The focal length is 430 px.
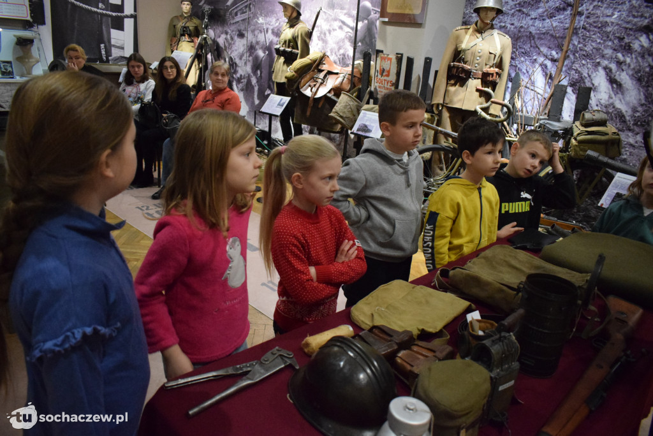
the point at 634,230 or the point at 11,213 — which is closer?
the point at 11,213

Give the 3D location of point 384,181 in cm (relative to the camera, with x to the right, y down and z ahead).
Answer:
(29, -18, 219)

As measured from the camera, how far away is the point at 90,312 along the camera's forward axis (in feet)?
2.80

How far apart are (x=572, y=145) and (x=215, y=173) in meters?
4.46

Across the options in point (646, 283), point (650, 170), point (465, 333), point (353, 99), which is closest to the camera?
point (465, 333)

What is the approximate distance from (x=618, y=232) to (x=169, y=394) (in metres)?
2.45

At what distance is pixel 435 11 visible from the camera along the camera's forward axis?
5539 millimetres

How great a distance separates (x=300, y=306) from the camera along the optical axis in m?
1.73

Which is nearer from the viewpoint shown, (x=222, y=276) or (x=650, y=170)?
(x=222, y=276)

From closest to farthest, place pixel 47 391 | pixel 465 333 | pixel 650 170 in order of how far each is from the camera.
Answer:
pixel 47 391
pixel 465 333
pixel 650 170

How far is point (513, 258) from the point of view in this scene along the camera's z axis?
6.18 feet

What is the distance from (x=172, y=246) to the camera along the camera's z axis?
127cm

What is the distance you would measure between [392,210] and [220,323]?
3.59 feet

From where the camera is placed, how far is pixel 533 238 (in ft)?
7.64

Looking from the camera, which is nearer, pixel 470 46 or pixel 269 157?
pixel 269 157

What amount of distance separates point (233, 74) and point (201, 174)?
27.7 feet

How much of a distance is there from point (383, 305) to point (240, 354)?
51 cm

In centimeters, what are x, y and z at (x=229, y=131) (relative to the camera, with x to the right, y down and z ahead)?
(-30, -27, 134)

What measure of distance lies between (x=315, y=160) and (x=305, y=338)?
692 mm

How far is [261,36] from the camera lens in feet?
26.8

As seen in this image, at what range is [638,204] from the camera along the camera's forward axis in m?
2.36

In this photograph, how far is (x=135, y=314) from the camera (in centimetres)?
101

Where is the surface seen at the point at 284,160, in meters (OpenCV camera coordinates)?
(-0.17, -0.23, 1.73)
